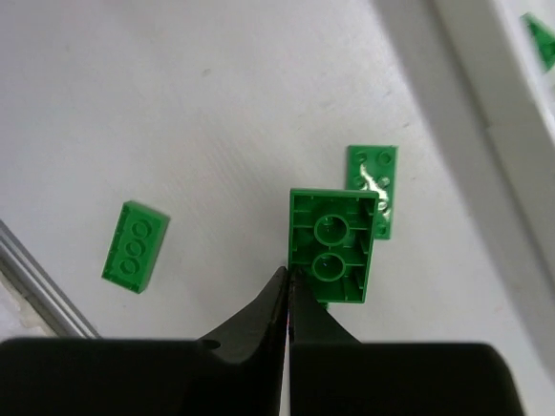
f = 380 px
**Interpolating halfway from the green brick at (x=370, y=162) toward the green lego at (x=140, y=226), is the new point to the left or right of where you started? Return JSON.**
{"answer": "left"}

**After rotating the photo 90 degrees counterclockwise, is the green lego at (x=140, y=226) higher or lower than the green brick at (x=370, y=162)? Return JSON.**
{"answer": "lower"}

